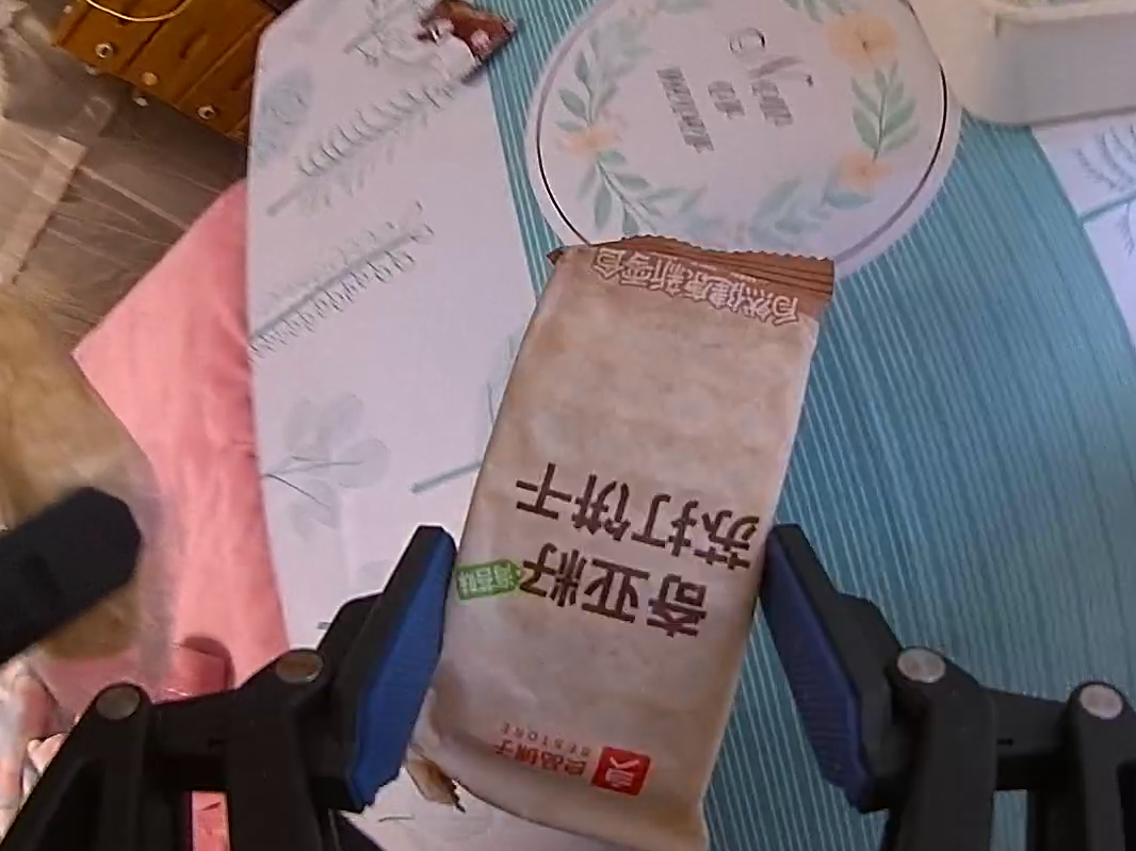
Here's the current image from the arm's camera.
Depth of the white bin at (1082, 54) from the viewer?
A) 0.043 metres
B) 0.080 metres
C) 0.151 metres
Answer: C
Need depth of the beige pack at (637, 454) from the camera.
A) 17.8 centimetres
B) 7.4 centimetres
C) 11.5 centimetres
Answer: C
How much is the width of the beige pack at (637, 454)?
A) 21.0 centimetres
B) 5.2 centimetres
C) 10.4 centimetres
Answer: B
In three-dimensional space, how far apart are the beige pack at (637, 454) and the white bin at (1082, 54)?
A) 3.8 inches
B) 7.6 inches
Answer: B
